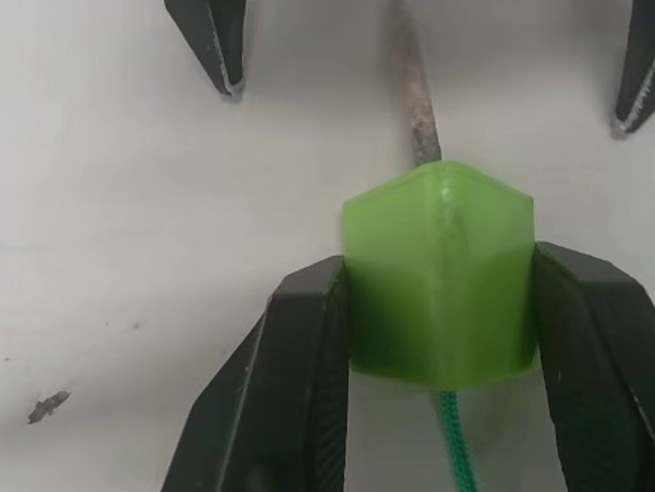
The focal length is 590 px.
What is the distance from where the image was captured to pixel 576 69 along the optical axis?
0.10 meters

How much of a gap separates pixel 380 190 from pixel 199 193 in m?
0.03

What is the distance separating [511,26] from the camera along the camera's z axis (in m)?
0.11

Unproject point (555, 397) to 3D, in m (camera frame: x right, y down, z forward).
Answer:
(0.030, 0.020, 0.076)

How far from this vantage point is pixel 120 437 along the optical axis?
3.72 inches

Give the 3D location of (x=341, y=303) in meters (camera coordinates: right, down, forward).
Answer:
(0.002, 0.008, 0.086)

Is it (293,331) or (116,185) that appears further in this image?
(116,185)

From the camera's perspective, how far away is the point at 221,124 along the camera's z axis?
0.11 m

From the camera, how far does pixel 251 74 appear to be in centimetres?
10.9

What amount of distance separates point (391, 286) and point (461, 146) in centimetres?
3.2

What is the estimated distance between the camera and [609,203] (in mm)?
96

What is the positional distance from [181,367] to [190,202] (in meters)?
0.03

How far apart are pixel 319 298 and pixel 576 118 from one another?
58 mm

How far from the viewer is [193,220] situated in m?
0.10

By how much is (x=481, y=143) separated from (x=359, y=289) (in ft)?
0.11

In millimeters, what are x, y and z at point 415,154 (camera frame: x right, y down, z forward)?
(15, -16, 102)

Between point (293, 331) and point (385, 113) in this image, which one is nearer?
point (293, 331)

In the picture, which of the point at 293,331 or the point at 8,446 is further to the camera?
the point at 8,446

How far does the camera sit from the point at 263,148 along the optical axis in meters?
0.10

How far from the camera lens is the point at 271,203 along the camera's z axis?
0.335ft

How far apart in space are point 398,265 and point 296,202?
1.05 inches
